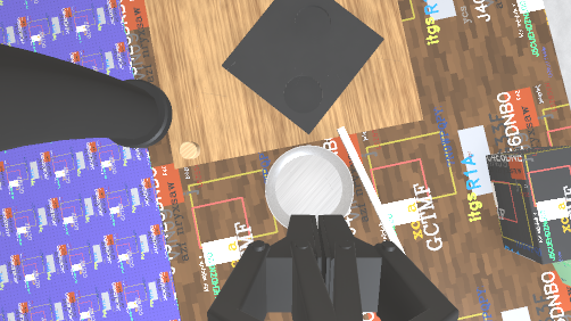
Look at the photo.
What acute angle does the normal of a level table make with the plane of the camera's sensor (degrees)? Around 89°.
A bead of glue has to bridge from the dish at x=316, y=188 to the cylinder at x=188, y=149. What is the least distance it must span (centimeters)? Around 9.6 cm.
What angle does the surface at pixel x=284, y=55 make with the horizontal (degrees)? Around 0°.
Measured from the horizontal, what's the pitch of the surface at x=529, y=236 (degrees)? Around 90°.
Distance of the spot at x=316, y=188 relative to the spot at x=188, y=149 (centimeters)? Around 17.4 cm.
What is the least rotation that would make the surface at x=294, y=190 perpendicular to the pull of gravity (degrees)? Around 0°.
